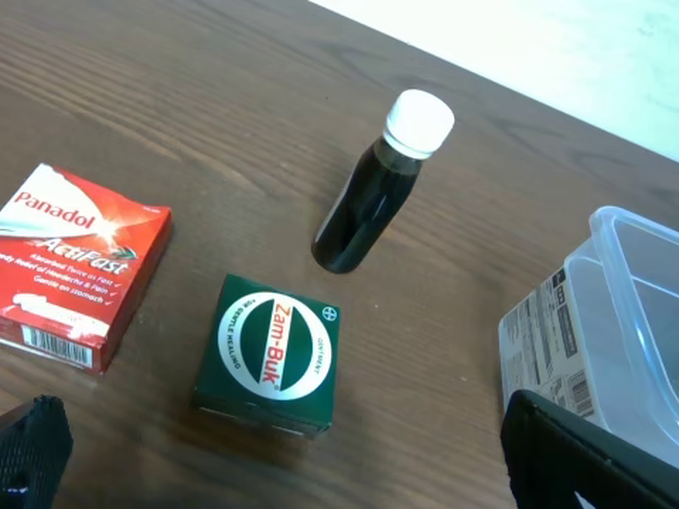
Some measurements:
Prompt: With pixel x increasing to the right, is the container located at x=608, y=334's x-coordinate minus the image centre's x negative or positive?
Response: positive

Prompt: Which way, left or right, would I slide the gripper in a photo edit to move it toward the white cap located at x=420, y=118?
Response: right

